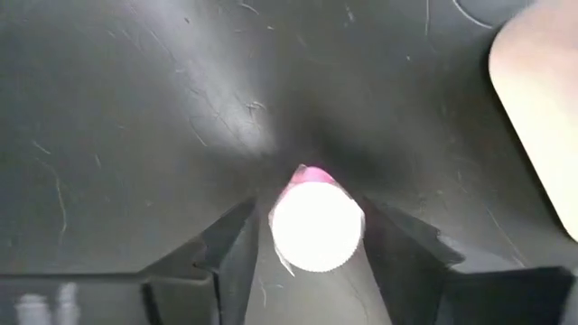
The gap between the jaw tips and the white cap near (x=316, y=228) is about 0.7 inches.
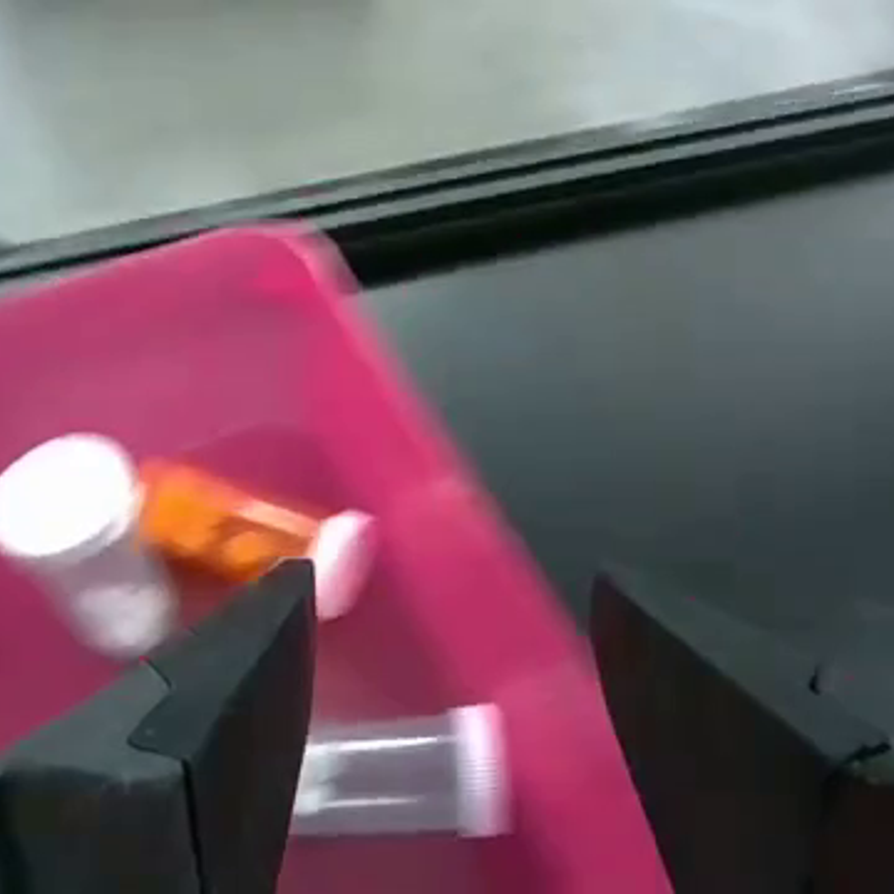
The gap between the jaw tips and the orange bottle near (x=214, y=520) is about 4.4 inches.
